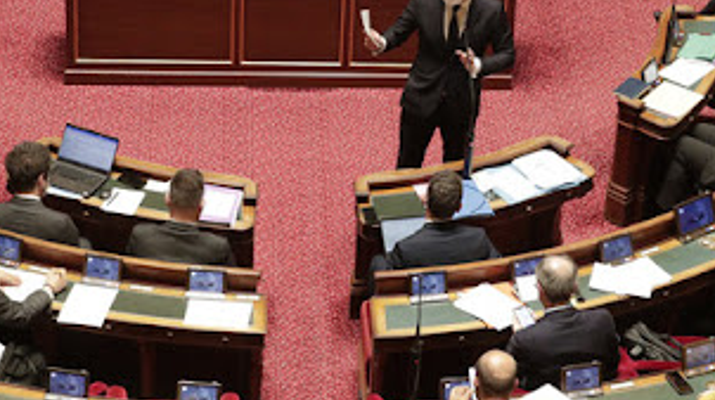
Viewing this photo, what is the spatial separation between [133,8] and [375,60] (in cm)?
138

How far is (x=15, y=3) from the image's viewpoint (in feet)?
34.8

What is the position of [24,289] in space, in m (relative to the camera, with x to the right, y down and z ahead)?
(-1.32, 0.36, 7.11)

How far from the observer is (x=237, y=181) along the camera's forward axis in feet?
26.2

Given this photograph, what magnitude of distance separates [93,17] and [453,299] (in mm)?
3512

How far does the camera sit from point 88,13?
32.1 ft

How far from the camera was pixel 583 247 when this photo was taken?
7.40m

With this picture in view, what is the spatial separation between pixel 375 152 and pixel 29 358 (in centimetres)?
294

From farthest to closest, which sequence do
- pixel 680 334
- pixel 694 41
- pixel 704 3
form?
pixel 704 3 → pixel 694 41 → pixel 680 334

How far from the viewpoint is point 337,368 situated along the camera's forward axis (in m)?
7.91

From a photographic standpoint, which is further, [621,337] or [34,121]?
[34,121]

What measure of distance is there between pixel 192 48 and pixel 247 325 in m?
3.27

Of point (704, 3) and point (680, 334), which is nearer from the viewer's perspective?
point (680, 334)

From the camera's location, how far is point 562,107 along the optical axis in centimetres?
996

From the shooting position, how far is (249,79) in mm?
10023

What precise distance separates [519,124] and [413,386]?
362 centimetres

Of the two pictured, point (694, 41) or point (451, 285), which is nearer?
point (451, 285)

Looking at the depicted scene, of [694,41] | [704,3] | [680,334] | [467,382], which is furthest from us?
[704,3]

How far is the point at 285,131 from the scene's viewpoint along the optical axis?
9646 mm

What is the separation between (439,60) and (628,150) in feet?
3.86

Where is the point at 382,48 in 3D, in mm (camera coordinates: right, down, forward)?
(116, -711, 8245)

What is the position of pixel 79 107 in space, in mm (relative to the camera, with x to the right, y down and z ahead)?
(-1524, -509, 9759)

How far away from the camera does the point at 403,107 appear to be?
334 inches
